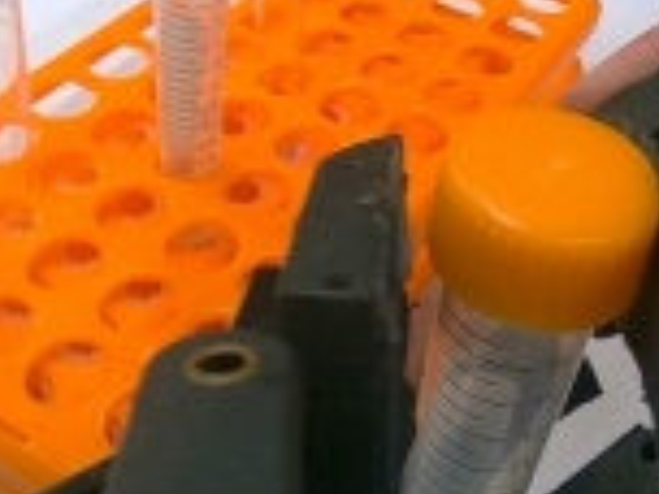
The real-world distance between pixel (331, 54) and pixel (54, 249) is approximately 109 millimetres.
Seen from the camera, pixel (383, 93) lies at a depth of 276 millimetres.
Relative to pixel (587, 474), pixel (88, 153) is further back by 138 millimetres.
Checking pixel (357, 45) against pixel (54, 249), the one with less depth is pixel (54, 249).
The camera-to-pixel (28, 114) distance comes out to 250 millimetres.
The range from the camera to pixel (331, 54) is 295 millimetres.
